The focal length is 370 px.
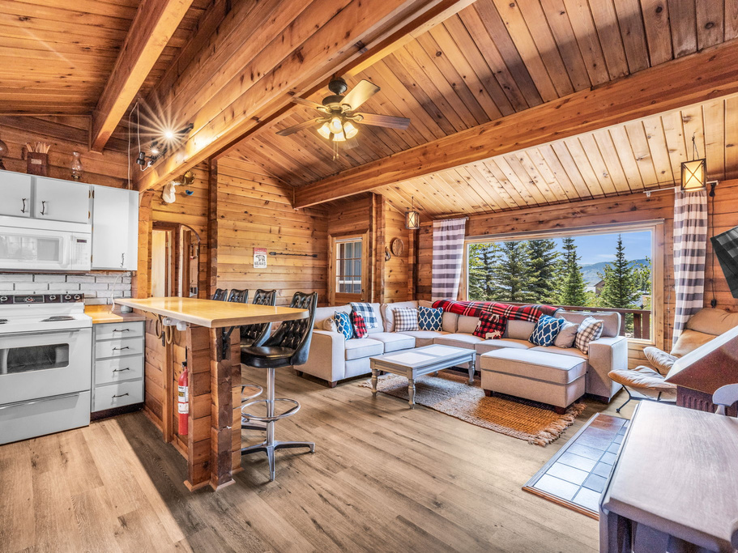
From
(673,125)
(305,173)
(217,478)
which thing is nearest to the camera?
(217,478)

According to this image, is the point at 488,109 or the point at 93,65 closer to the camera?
the point at 93,65

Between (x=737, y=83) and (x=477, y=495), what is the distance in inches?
126

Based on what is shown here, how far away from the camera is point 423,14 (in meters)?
1.67

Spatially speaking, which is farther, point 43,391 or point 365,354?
point 365,354

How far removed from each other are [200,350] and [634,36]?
367cm

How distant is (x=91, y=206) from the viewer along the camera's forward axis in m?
3.44

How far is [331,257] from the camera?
7.22 metres

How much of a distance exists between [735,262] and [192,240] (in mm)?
6565

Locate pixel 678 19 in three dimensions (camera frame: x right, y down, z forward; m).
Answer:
(2.09, -1.74, 2.48)

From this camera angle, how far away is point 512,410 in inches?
134

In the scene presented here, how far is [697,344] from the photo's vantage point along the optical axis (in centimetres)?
358

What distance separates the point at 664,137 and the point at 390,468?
391 cm

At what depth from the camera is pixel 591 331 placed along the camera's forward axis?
13.4ft

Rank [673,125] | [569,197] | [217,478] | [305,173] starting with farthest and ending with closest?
1. [305,173]
2. [569,197]
3. [673,125]
4. [217,478]

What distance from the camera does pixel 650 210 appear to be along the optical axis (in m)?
4.37

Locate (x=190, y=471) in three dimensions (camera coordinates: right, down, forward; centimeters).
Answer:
(-103, 113, 213)

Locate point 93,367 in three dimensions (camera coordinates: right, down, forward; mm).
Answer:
(-2259, 744, 3022)

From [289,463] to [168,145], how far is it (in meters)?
2.92

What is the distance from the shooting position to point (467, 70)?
336 cm

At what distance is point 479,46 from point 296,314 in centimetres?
270

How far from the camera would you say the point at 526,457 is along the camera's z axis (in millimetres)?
2520

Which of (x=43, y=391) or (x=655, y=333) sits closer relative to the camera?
(x=43, y=391)
